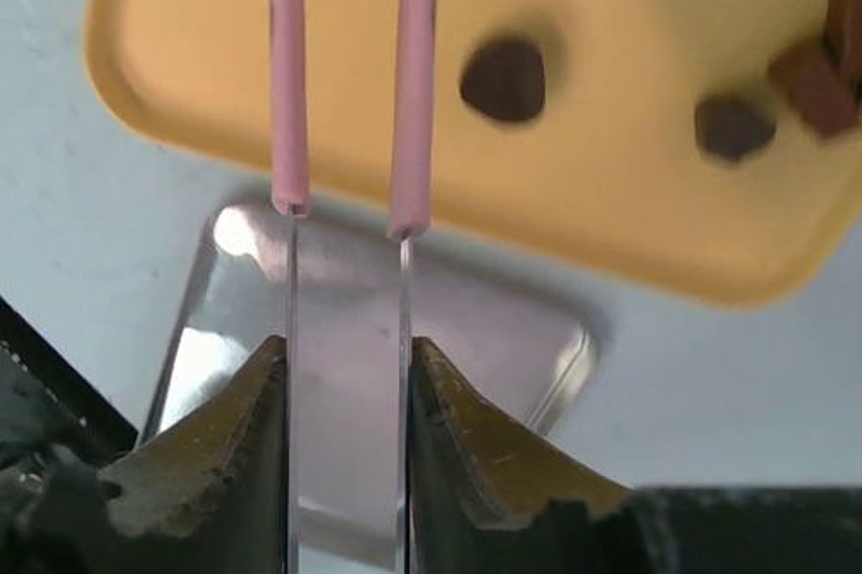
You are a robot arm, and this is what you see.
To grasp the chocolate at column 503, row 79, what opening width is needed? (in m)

0.029 m.

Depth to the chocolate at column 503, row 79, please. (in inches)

10.4 in.

